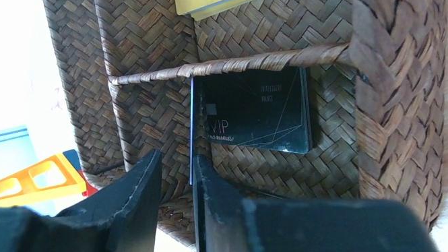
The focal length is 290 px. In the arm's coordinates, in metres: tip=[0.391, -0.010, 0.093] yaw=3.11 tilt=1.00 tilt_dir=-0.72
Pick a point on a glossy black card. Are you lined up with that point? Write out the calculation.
Glossy black card: at (257, 110)
Spot straight below the gripper: (255, 129)
Gap right in the picture ≈ 0.000 m
Gap up in the picture ≈ 0.013 m
Picture right, in the arm's axes = (cos(yaw), sin(yaw)) = (cos(3.11), sin(3.11)) = (-1.000, 0.032)
Picture up, in the arm's axes = (-sin(yaw), cos(yaw)) = (-0.032, -1.000)
Move = gap right · picture right + gap up · picture up = 0.000 · (-1.000, 0.032) + 0.013 · (-0.032, -1.000) = (0.000, -0.013) m
New position = tip + move = (0.391, -0.010) + (0.000, -0.013) = (0.391, -0.023) m
Distance to move = √(0.000² + (-0.013)²) = 0.013 m
Lined up (within 0.02 m)? 0.013 < 0.02, so yes
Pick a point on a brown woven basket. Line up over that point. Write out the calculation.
Brown woven basket: at (362, 38)
Spot straight below the gripper: (255, 129)
Gap right in the picture ≈ 0.080 m
Gap up in the picture ≈ 0.062 m
Picture right, in the arm's axes = (cos(yaw), sin(yaw)) = (cos(3.11), sin(3.11)) = (-1.000, 0.032)
Picture up, in the arm's axes = (-sin(yaw), cos(yaw)) = (-0.032, -1.000)
Move = gap right · picture right + gap up · picture up = 0.080 · (-1.000, 0.032) + 0.062 · (-0.032, -1.000) = (-0.082, -0.059) m
New position = tip + move = (0.391, -0.010) + (-0.082, -0.059) = (0.309, -0.069) m
Distance to move = √((-0.082)² + (-0.059)²) = 0.101 m
Lined up to begin with (within 0.02 m)? 0.101 ≥ 0.02, so no
